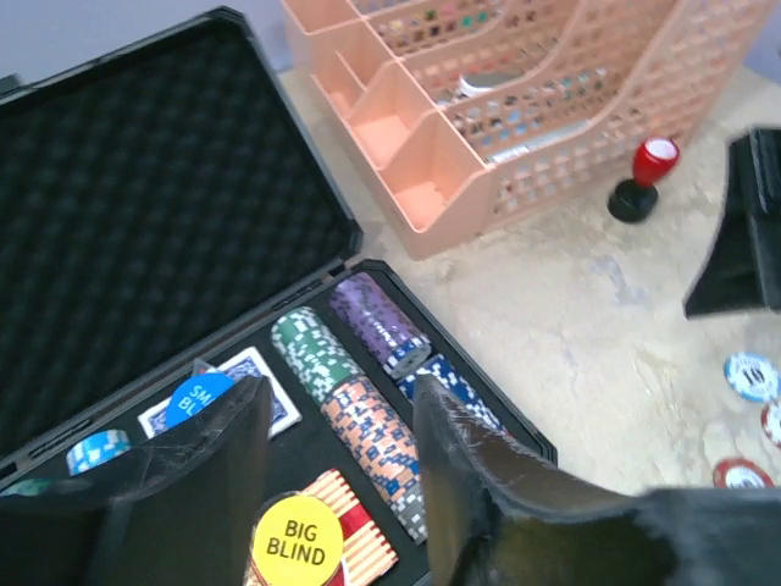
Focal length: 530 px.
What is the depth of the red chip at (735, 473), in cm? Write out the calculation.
True span ≈ 3.6 cm
Opposite edges: (714, 473), (765, 473)
Span in pixels = 765 - 714 = 51 px
Distance from the camera = focal length × true span / span in pixels = 530 × 3.6 / 51 = 37.4 cm
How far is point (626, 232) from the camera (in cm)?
48.6
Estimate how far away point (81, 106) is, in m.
0.37
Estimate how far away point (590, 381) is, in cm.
41.2
